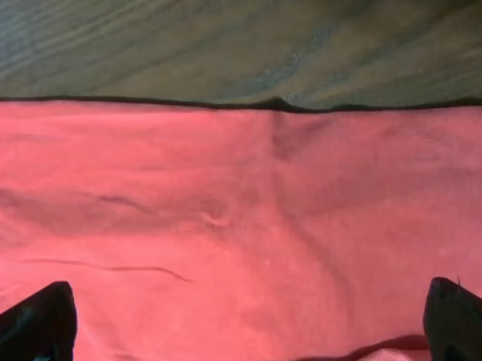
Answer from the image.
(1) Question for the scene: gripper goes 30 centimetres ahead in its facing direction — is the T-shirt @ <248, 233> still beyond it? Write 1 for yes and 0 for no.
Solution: 0
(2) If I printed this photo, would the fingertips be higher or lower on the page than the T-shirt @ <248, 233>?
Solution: lower
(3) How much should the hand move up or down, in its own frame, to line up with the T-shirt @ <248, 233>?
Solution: down: 6.5 centimetres
